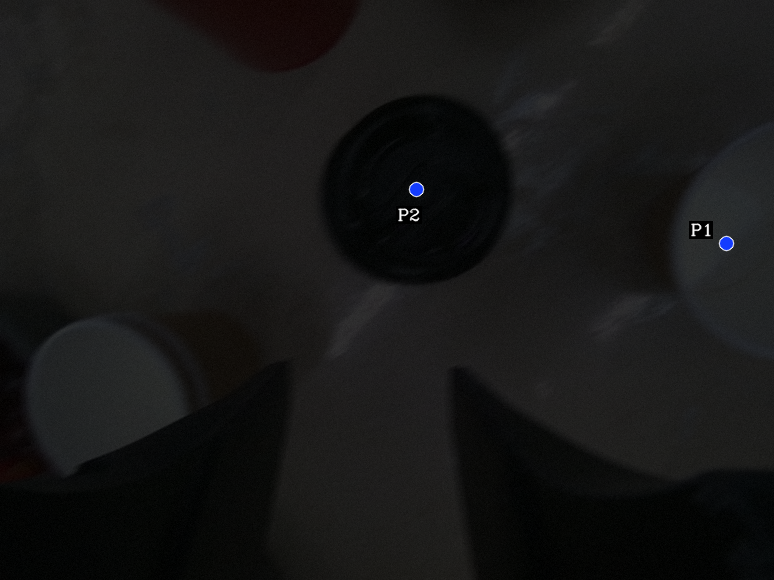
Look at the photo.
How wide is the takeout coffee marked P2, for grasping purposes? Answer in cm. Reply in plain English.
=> Edge to edge, the takeout coffee marked P2 spans 9.3 cm.
